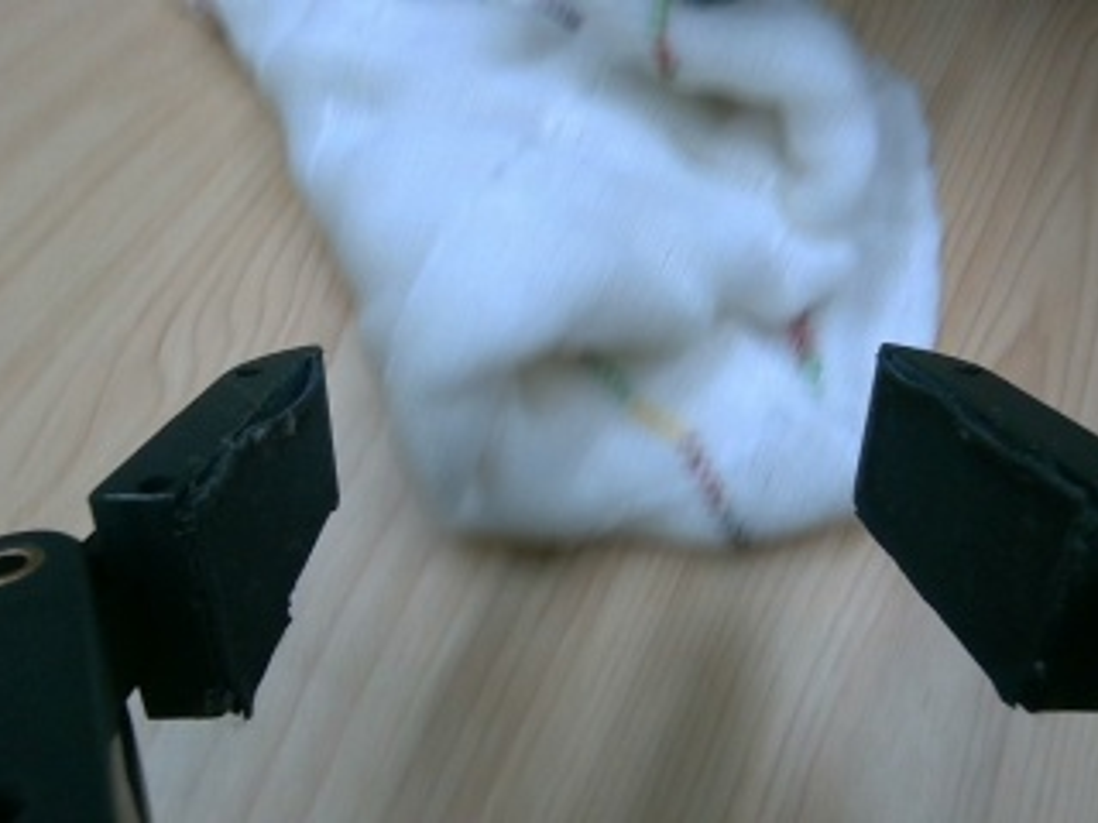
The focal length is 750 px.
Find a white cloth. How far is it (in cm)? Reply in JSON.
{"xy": [684, 337], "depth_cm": 13.4}
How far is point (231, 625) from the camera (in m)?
0.07
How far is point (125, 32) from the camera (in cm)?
21.5
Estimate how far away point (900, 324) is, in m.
0.15
